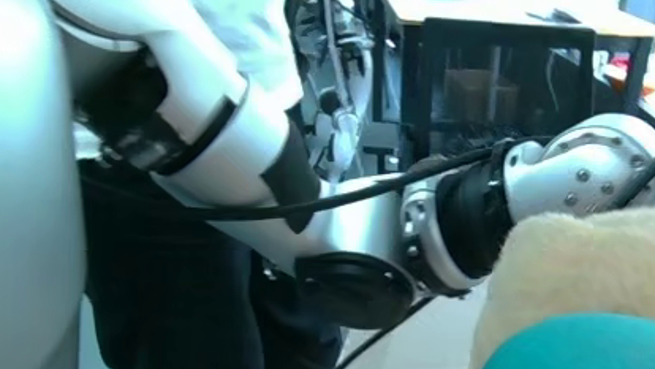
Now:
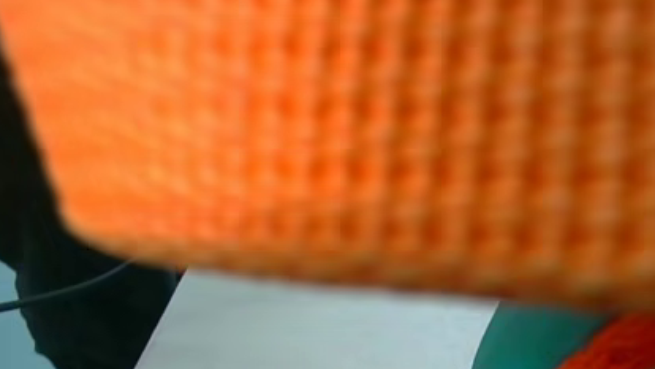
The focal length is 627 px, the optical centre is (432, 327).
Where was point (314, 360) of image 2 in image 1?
out of view
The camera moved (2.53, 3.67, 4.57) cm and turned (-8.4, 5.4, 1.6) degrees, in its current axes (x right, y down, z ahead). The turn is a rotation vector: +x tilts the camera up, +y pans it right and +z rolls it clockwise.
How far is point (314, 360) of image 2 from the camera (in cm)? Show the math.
In image 1: out of view, so can't triangulate
Depth by eye: about 29.9 cm
